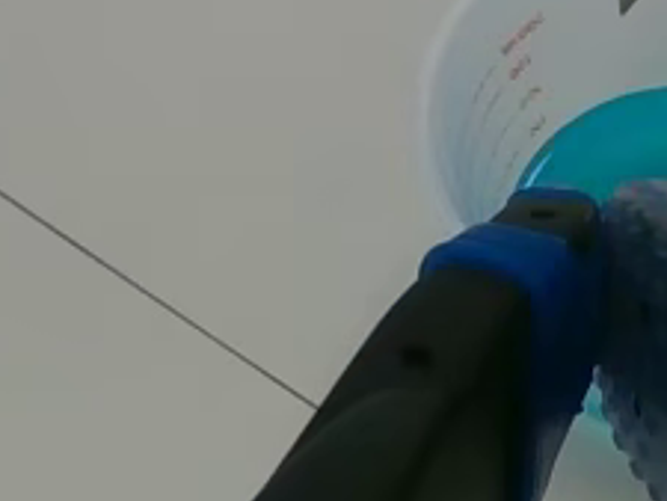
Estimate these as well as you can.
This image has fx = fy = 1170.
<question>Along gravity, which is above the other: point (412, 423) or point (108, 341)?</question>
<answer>Point (412, 423).</answer>
